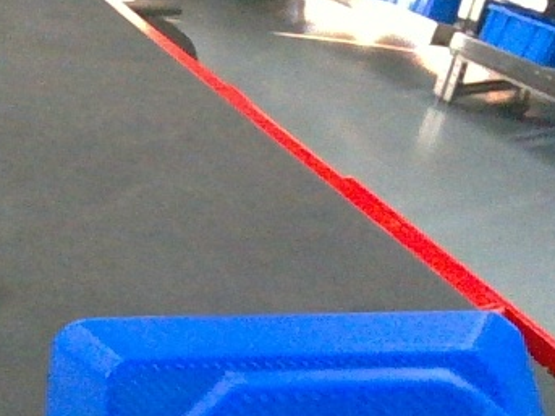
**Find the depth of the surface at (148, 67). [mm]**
935 millimeters.

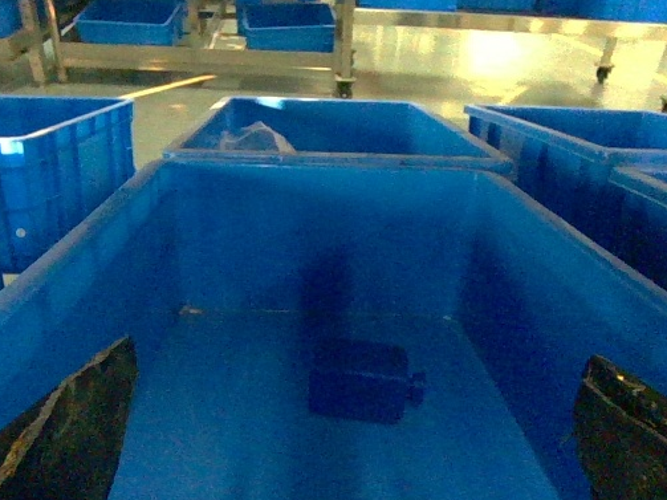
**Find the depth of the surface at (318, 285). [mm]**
538 millimeters.

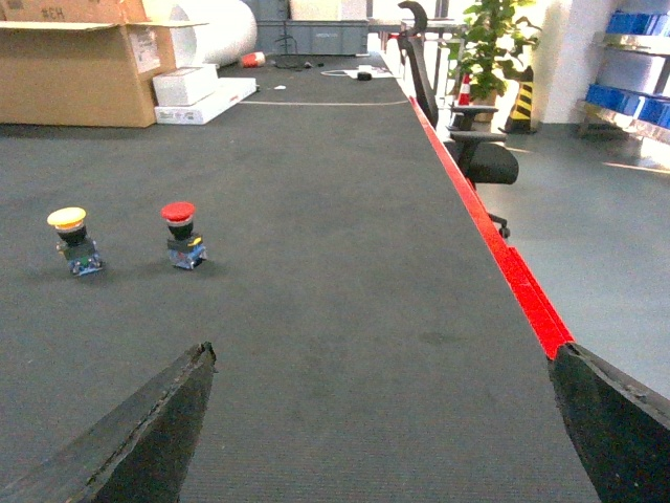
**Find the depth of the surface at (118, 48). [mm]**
1035 millimeters.

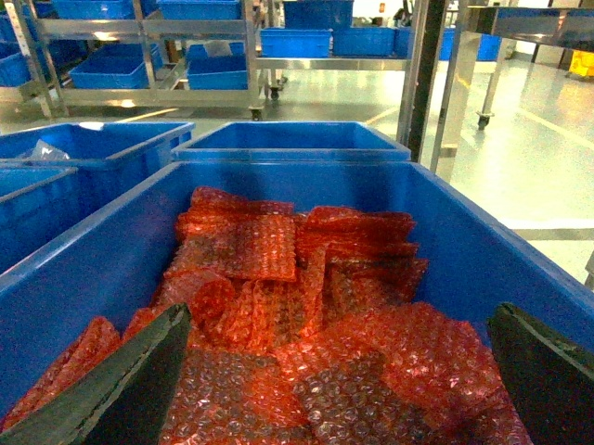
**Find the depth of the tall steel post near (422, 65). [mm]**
726 millimeters.

